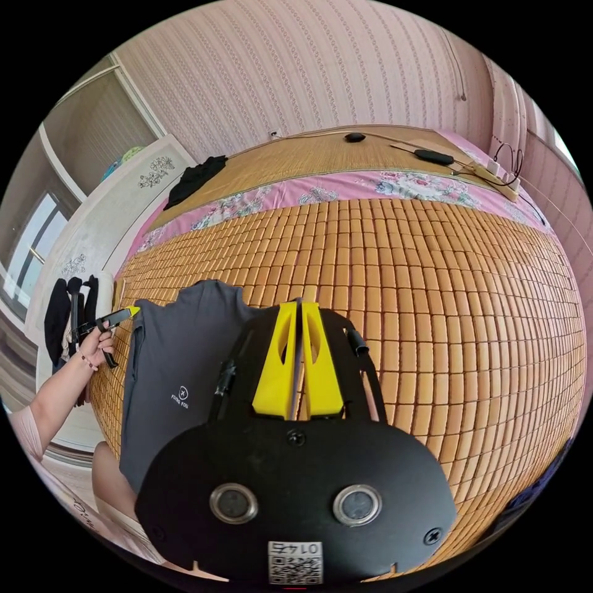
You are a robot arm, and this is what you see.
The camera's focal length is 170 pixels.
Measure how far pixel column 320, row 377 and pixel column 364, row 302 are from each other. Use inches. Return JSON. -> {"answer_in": 7.4}
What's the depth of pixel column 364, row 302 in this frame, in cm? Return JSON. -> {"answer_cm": 23.4}
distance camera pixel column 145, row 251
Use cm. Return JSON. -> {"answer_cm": 65.8}
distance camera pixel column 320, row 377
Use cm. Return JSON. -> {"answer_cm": 6.8}
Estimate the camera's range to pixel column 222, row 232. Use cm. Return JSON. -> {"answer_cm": 43.8}
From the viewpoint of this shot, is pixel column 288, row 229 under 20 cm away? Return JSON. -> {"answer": false}
